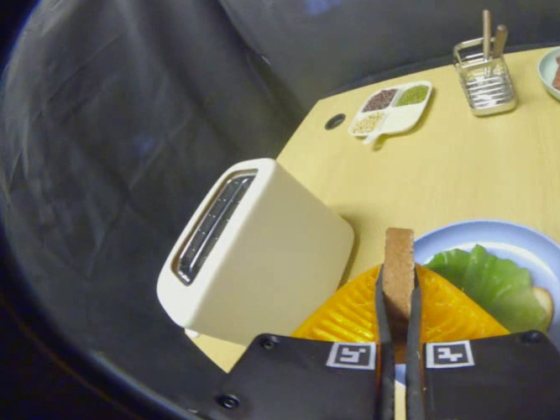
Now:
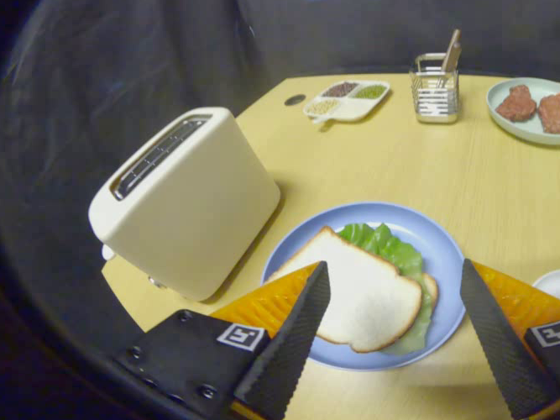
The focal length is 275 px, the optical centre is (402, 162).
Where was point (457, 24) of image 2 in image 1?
[480, 5]
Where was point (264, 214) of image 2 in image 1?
[342, 254]
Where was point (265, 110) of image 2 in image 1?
[307, 140]
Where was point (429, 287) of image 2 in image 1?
[542, 302]
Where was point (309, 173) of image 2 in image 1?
[377, 200]
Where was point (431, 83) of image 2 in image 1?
[479, 74]
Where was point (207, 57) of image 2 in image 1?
[229, 98]
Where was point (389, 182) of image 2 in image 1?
[469, 190]
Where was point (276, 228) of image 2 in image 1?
[359, 266]
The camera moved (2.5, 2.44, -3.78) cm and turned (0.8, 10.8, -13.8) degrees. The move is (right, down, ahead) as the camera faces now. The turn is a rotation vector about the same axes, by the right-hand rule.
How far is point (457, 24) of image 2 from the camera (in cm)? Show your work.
In image 1: (480, 5)
Lens distortion: too large to triangulate
Depth ≈ 60.5 cm
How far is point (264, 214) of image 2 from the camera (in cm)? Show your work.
In image 1: (342, 254)
Lens distortion: too large to triangulate
Depth ≈ 31.7 cm
